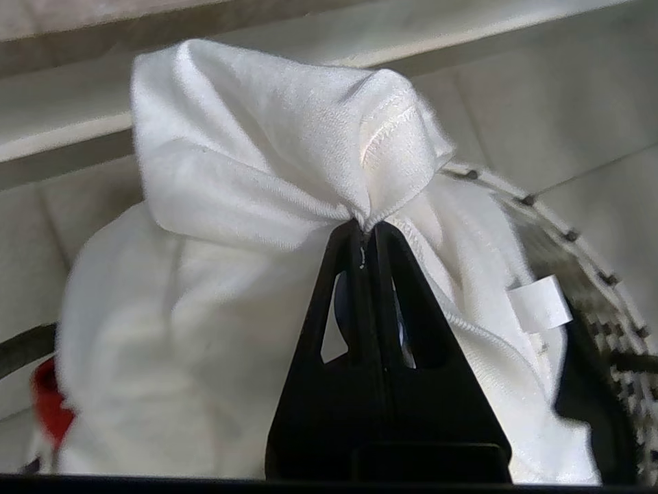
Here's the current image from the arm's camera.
**Give me the depth of the garment at column 271, row 138. Measure in centimeters. Roughly is fine. Tell me briefly.**
Around 14 cm.

**What is the distance between the camera and the point at column 568, row 174? Measure in centimeters. Roughly is fine. Tell me briefly.**
Roughly 77 cm from the viewpoint.

**checking depth order, the point at column 219, row 347 or the point at column 605, row 341 nearer the camera? Tell me briefly.**
The point at column 219, row 347 is nearer the lens.

**how far away is the point at column 261, row 386 from the camera in this shot
Measure in centimeters. Roughly is fine. Tell me briefly.**
Maybe 14 cm.

**Under 10 cm from the camera, the point at column 284, row 286?**
No

